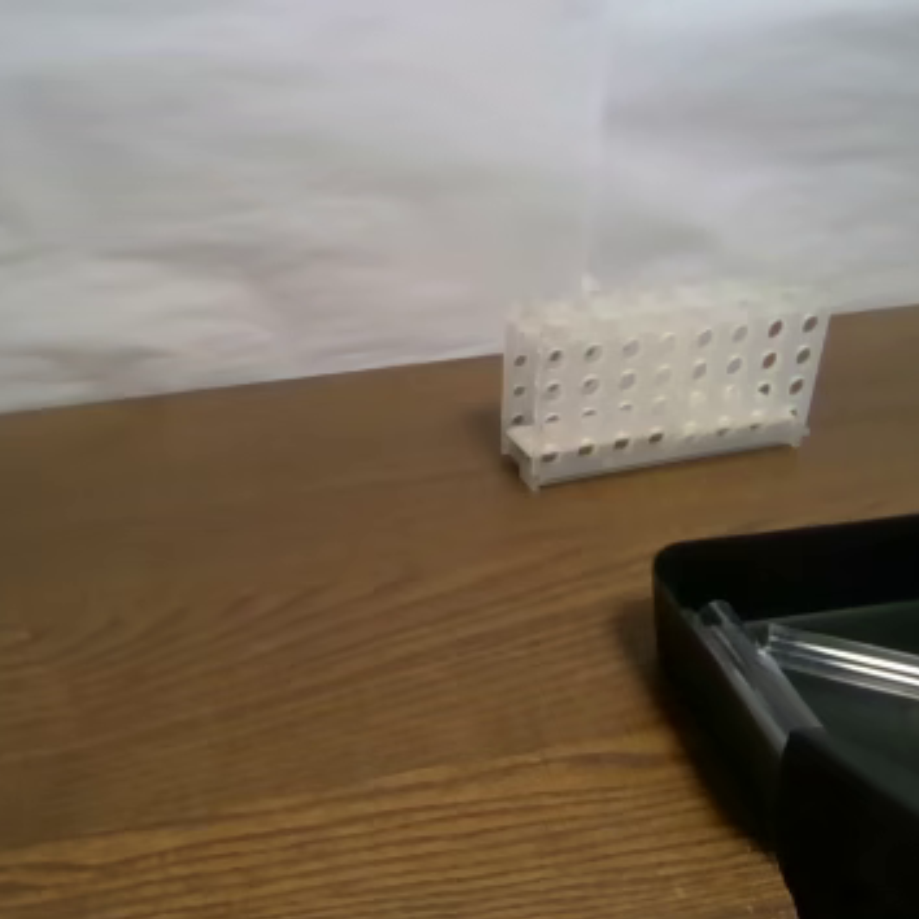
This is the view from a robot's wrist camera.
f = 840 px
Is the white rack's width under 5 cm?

no

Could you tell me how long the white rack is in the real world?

The longest visible dimension of the white rack is 18.6 cm.

